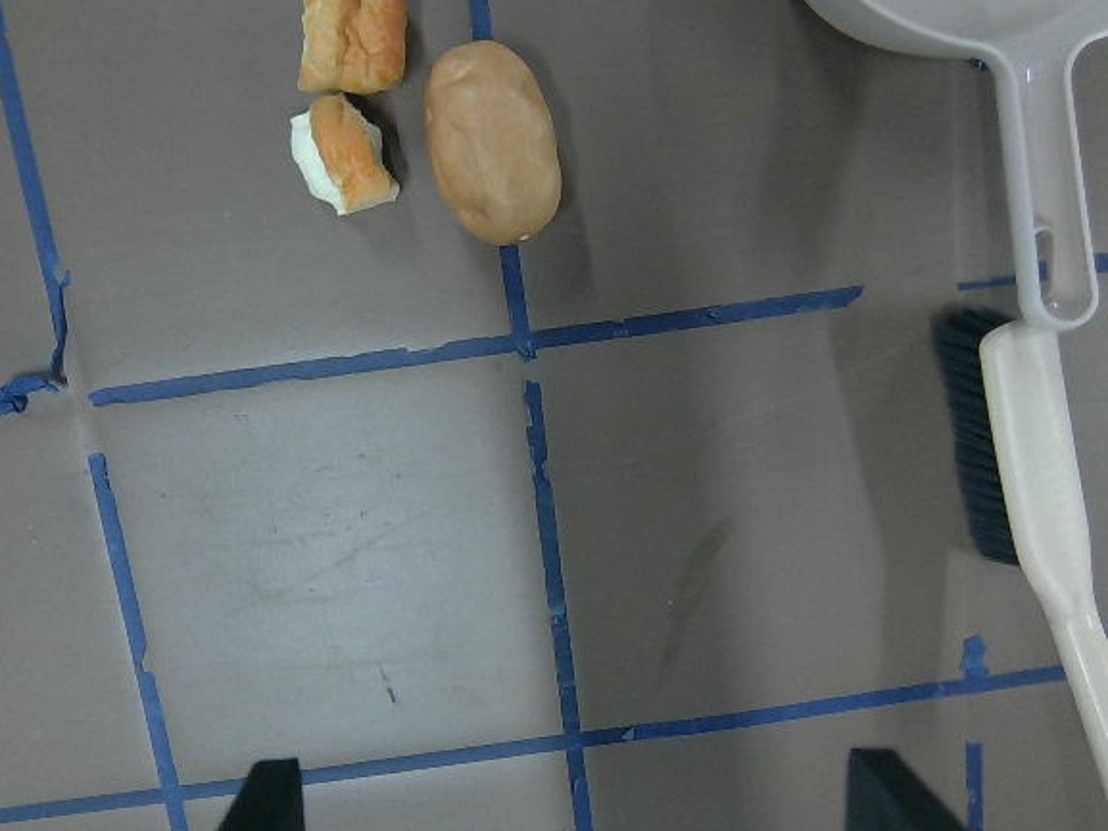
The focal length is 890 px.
Answer up or down. In the frame, which way is the potato from the handle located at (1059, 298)? Answer: Up.
Would the handle have to shift to the right or to the left to be centred horizontally in the shot? Answer: Left.
is the potato left or right of the handle in this picture? Answer: Left.
is the potato more than 1 inch across Answer: Yes.
